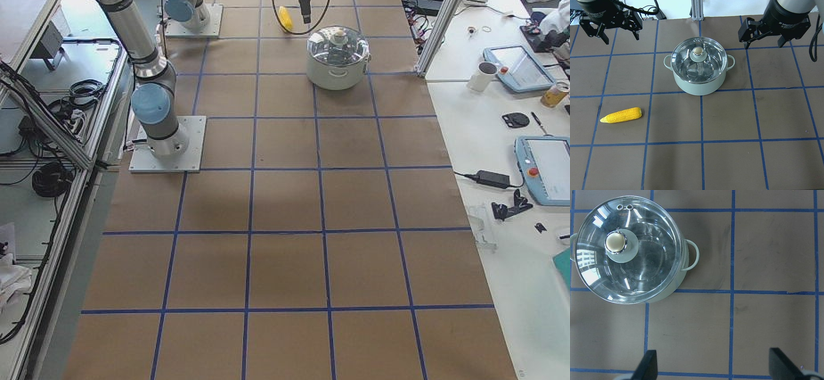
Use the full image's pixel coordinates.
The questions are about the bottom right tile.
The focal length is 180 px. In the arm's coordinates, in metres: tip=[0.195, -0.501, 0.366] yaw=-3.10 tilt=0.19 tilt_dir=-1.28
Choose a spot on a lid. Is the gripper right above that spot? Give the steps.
Lid: at (617, 242)
Going straight down, the gripper lands at: (709, 316)
Offset right in the picture ≈ -0.172 m
Offset up in the picture ≈ 0.158 m
Picture right, in the arm's axes = (cos(yaw), sin(yaw)) = (cos(-3.10), sin(-3.10)) = (-0.999, -0.042)
Picture up, in the arm's axes = (-sin(yaw), cos(yaw)) = (0.042, -0.999)
Move = offset right × picture right + offset up × picture up = -0.172 × (-0.999, -0.042) + 0.158 × (0.042, -0.999) = (0.178, -0.151) m
Goal = tip + move = (0.195, -0.501) + (0.178, -0.151) = (0.373, -0.652) m
Distance to move = √(0.178² + (-0.151)²) = 0.233 m
Lined up (within 0.02 m)? 0.233 ≥ 0.02, so no
